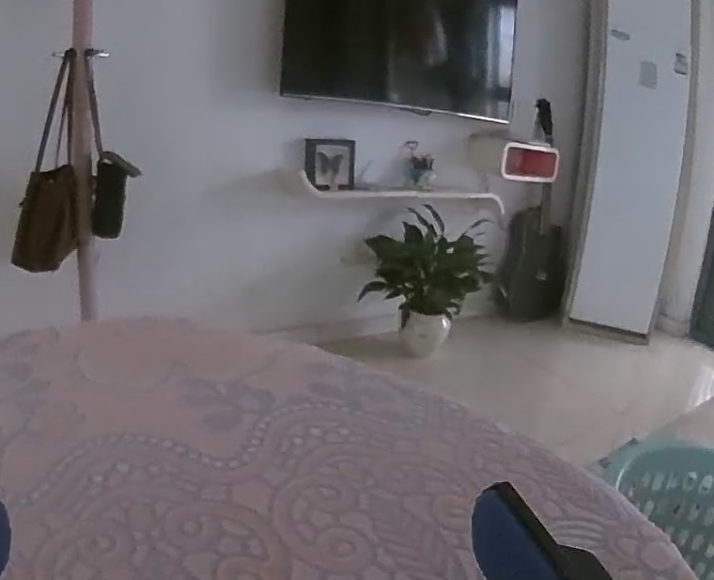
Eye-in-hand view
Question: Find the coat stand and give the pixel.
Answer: (82, 86)

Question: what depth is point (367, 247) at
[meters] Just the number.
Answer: 2.15

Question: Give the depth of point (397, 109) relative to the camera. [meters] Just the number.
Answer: 2.05

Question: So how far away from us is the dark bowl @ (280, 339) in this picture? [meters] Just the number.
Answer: can't see any dark bowl

